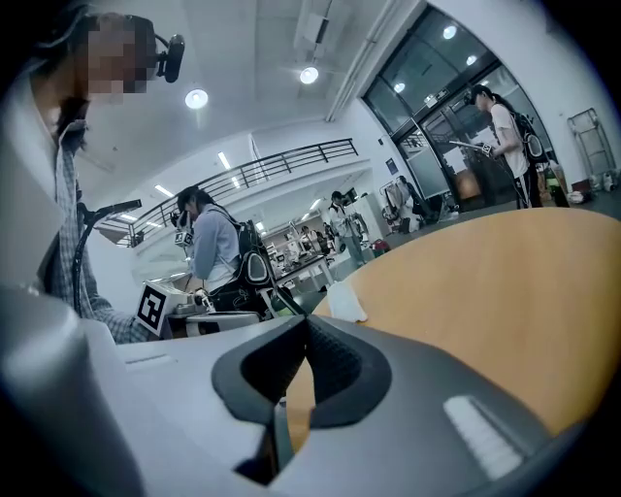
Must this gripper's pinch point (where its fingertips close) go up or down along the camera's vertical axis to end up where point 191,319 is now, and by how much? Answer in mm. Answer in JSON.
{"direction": "down", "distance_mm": 48}

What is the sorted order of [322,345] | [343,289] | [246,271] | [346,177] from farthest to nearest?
[346,177], [246,271], [343,289], [322,345]

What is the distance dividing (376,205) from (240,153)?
457.8cm

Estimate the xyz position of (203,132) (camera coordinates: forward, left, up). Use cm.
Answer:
(299.7, 307.5, 322.3)

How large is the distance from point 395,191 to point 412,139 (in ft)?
5.203

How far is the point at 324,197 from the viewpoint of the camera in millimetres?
5299

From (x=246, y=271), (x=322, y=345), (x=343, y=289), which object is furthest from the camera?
(x=246, y=271)

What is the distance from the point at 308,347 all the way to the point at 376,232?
4.613 meters

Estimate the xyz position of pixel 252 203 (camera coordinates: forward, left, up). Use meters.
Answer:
(3.872, 1.632, 1.175)

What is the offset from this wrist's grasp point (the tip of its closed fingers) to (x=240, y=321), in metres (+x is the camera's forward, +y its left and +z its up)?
(0.074, 0.092, -0.054)

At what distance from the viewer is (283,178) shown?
3.943 meters

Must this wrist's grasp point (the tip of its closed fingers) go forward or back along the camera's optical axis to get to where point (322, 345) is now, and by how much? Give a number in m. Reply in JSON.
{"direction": "back", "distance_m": 0.025}

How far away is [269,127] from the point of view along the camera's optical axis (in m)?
3.902

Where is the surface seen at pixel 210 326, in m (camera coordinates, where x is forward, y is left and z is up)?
(0.161, 0.137, -0.111)

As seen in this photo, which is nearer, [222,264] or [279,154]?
[222,264]

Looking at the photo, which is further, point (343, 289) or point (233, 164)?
point (233, 164)

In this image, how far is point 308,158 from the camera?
413.3 cm

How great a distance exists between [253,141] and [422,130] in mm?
4641

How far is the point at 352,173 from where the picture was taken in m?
4.432

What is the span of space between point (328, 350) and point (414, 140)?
4876mm

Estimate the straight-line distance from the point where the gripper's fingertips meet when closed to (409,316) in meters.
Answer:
0.278

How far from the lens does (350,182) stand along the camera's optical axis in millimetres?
5057

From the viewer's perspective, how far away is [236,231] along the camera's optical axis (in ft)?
2.543

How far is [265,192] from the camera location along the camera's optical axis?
12.912 feet

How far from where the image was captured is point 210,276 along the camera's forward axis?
0.701 meters

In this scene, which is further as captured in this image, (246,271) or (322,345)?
(246,271)

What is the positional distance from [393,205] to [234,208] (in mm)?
4421
